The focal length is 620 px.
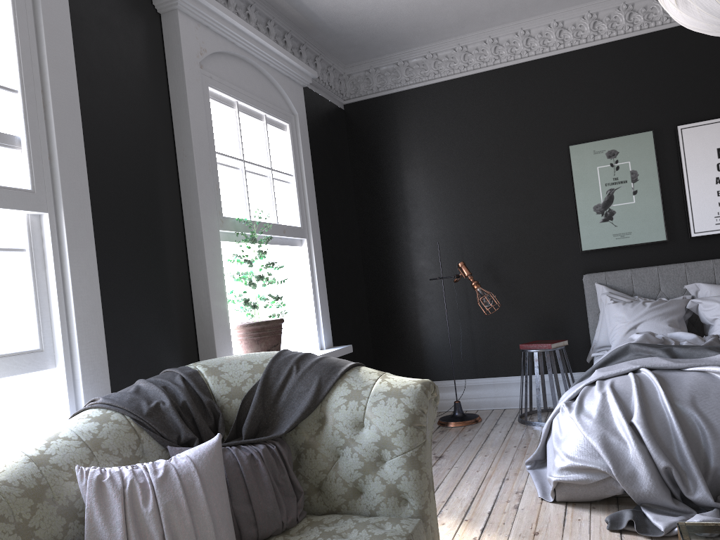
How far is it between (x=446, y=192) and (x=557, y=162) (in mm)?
1165

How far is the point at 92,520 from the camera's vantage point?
2.03m

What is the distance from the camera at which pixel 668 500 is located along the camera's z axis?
3.22 metres

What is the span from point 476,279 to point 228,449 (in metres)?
4.48

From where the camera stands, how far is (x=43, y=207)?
9.40ft

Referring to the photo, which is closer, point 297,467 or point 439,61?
point 297,467

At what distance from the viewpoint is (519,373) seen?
646 cm

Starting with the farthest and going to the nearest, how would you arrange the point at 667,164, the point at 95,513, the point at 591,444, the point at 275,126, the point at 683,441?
the point at 667,164 > the point at 275,126 > the point at 591,444 > the point at 683,441 > the point at 95,513

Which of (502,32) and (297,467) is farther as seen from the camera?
(502,32)

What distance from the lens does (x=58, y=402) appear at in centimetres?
289

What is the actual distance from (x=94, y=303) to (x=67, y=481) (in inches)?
44.3

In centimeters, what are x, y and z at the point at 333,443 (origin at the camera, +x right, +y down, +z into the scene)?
(-12, 70, 273)

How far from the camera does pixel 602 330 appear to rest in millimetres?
5808

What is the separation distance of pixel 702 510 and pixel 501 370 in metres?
3.26

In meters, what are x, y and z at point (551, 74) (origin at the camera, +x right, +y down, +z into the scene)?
(1.93, -2.10, 6.28)

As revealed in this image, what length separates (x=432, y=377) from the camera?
6.79 metres

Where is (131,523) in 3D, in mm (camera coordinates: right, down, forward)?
(-743, 783, 2025)

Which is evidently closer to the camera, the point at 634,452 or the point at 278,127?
the point at 634,452

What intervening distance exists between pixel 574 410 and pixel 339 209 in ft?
11.7

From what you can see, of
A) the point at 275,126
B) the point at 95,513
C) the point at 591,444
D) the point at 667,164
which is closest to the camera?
the point at 95,513

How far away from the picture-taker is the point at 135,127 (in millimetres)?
3696

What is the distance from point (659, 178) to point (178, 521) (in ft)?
17.9

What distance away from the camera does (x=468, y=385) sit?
6.63 meters
